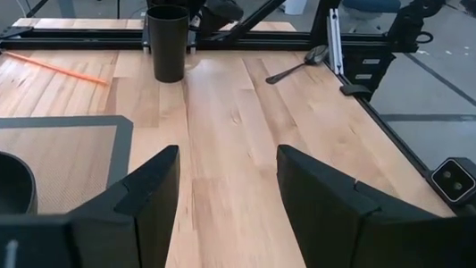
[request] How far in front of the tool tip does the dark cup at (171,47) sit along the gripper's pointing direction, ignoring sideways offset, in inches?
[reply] ~17.2 in.
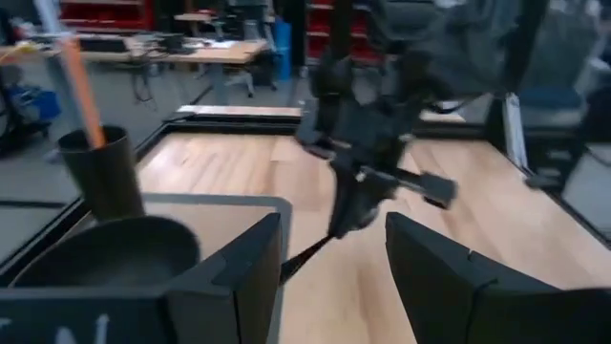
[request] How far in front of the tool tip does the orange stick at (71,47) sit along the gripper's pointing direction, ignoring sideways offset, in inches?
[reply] ~6.9 in.
